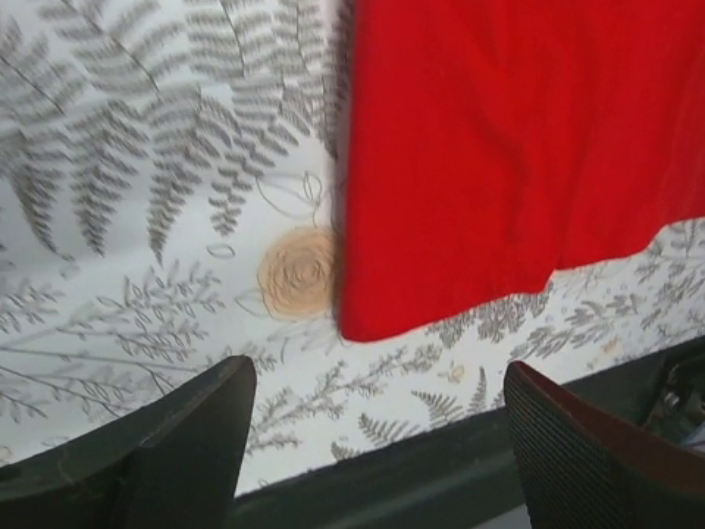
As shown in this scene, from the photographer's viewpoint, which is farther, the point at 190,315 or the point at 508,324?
the point at 508,324

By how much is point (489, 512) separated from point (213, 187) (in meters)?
0.326

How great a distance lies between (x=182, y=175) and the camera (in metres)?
0.178

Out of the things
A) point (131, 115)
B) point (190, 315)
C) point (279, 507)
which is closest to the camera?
point (131, 115)

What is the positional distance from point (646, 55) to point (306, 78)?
0.152 metres

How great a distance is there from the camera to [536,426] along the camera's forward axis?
0.109 meters

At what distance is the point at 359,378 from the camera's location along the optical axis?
261 mm

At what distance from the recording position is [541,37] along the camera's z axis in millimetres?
209

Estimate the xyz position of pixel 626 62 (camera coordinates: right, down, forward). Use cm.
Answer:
(11.3, -8.3, 23.5)

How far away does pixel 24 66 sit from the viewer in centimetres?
14.6

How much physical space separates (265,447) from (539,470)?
17.2 cm

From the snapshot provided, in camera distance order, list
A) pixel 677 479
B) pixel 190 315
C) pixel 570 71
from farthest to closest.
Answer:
1. pixel 570 71
2. pixel 190 315
3. pixel 677 479

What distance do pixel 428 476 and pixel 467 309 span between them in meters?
0.126

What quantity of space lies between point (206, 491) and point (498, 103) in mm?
168

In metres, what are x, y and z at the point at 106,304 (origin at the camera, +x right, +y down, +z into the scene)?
(-0.079, 0.013, 0.187)

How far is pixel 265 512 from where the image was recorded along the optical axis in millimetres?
278

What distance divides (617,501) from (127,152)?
0.151 metres

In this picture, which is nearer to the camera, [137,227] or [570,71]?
[137,227]

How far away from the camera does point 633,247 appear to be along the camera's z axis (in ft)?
0.964

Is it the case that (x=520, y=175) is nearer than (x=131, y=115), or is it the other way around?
(x=131, y=115)

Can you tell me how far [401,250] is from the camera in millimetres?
225

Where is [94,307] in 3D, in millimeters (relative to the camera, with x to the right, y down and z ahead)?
(-82, 14, 185)

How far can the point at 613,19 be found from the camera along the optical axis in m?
0.220
